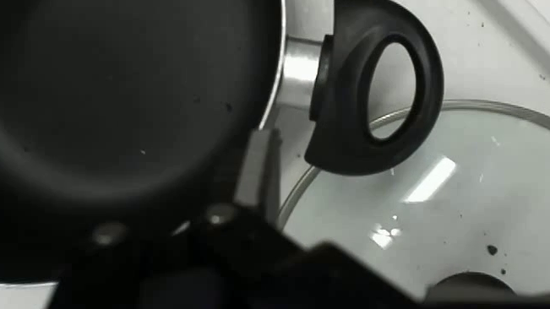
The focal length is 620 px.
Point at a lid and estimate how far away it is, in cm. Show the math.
Location: (514, 182)
Endpoints: (473, 271), (480, 110)
Apparent span = √((480 - 473)² + (271 - 110)²) = 161 px
Physical span ≈ 9.9 cm
Depth = focal length · physical span / apparent span = 620 · 9.9 / 161 = 38.1 cm
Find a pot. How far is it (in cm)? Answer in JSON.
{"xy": [109, 30], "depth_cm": 40.0}
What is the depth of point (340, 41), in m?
0.272
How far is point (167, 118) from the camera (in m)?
0.394
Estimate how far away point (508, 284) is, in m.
0.378
